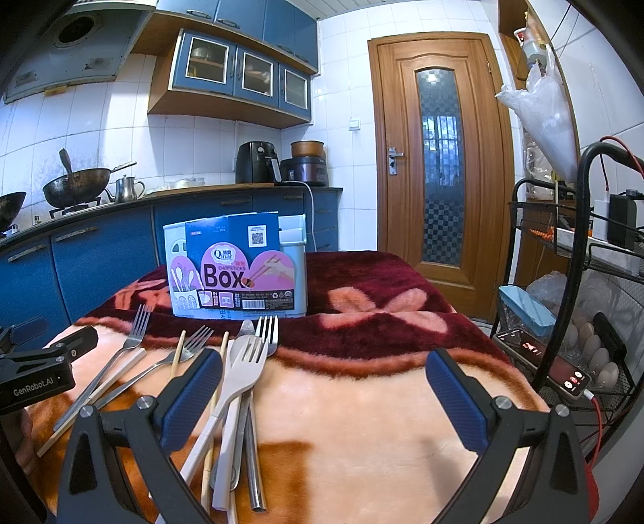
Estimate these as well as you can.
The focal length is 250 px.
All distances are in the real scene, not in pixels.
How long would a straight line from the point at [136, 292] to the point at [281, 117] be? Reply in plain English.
About 1526 millimeters apart.

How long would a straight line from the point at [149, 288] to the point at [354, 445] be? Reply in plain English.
About 443 millimeters apart.

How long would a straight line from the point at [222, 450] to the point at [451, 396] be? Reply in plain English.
About 118 millimeters apart.

